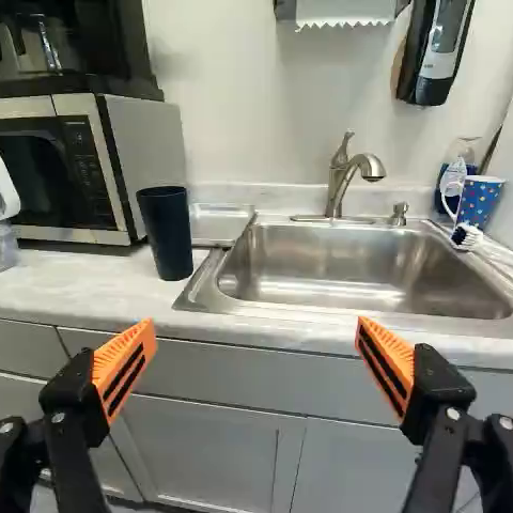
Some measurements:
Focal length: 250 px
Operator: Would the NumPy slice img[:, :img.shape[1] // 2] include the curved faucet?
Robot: no
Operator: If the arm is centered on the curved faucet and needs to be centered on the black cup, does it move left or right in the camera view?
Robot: left
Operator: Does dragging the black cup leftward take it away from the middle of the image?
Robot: yes
